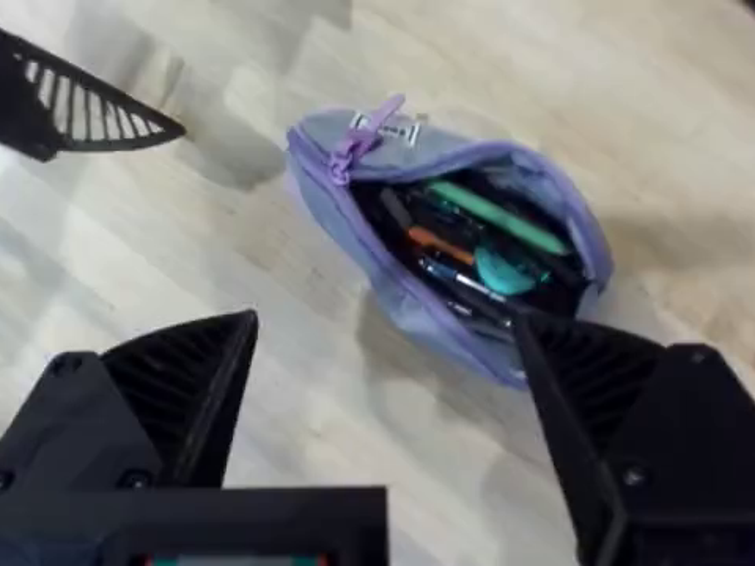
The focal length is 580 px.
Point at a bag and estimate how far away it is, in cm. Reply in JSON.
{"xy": [338, 198], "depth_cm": 30.9}
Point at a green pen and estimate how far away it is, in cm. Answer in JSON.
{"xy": [499, 220], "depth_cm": 34.5}
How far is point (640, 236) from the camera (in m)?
0.367
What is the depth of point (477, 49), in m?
0.381
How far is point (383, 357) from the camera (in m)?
0.401
